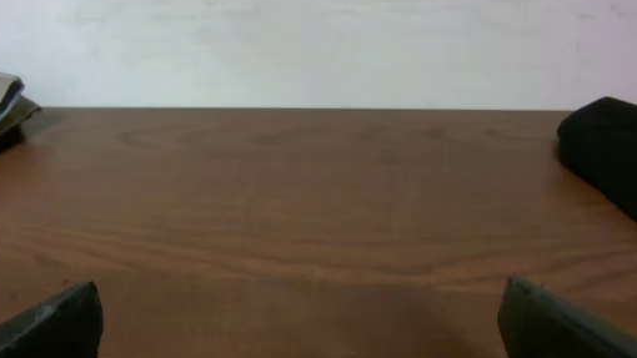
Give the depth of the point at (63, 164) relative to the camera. In camera coordinates, the point at (63, 164) has a depth of 0.483 meters.
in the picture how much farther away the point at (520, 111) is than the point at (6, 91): The extra depth of the point at (520, 111) over the point at (6, 91) is 0.091 meters.
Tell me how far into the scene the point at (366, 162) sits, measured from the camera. Relative to the camera, the point at (366, 162) sits at a depth of 0.470 meters.
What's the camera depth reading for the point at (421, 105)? The distance from the camera to the point at (421, 105) is 0.592 meters.
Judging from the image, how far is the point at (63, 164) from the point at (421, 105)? The segment joining the point at (63, 164) and the point at (421, 105) has a length of 0.486 meters.
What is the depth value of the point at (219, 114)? The point at (219, 114) has a depth from the camera of 0.595 meters.
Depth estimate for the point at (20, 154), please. The scene depth at the point at (20, 154) is 0.504 meters.
